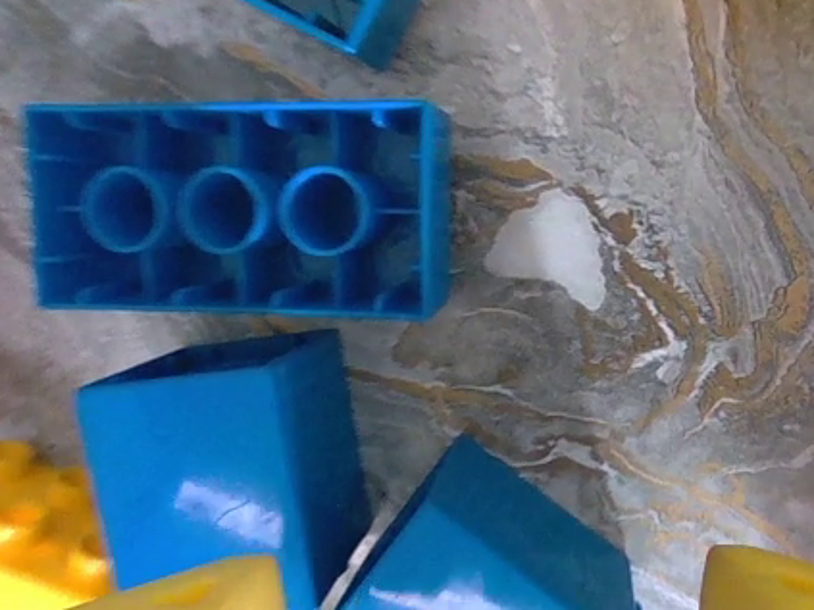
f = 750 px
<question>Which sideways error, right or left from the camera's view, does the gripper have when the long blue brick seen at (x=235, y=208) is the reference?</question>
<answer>Right.</answer>
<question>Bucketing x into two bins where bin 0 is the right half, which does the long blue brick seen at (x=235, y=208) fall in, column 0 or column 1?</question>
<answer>Column 1.</answer>
